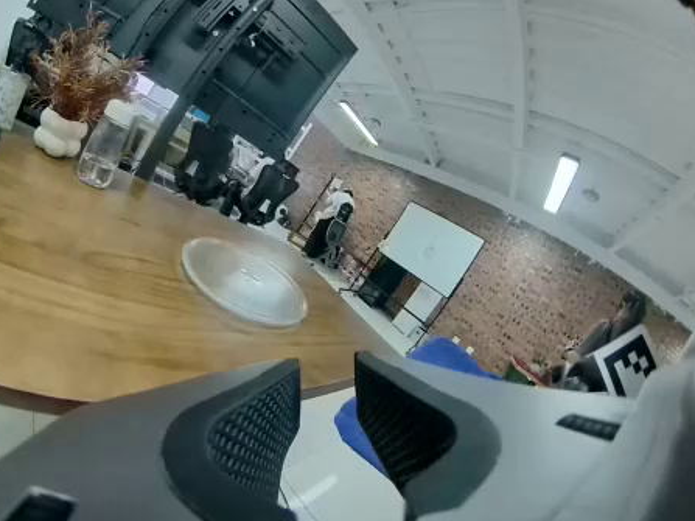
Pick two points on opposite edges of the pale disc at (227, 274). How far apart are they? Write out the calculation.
Physical span ≈ 24.8 cm
Edge pixels: (182, 252), (306, 314)
Span in the image = √((306 - 182)² + (314 - 252)²) = 139 px
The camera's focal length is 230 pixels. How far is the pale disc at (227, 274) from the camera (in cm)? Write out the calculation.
Distance from the camera = focal length × physical span / span in the image = 230 × 24.8 / 139 = 41.0 cm
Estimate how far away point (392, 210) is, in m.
4.136
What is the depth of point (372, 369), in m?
0.092
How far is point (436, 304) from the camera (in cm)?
315.6
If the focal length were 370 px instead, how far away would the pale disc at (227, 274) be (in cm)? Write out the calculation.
Distance from the camera = focal length × physical span / span in the image = 370 × 24.8 / 139 = 66.0 cm
